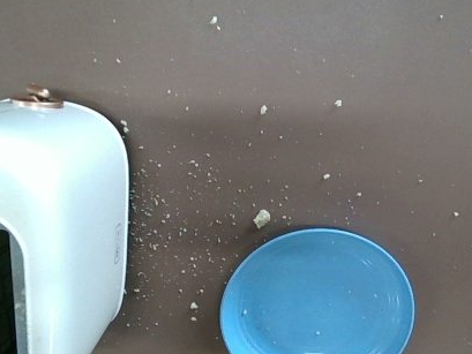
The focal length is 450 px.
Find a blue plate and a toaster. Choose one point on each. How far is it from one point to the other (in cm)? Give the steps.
Blue plate: pixel (319, 308), depth ~ 47.4 cm
Toaster: pixel (21, 182), depth ~ 26.8 cm
Gap across the image ~ 23.5 cm
Depth gap = 47.4 - 26.8 = 20.6 cm
Total distance = sqrt(gap across the image**2 + depth gap**2) = sqrt(23.5**2 + 20.6**2) = 31.3 cm
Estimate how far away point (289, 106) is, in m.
0.41
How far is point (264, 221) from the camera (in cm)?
44.6
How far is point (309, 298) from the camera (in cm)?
47.0
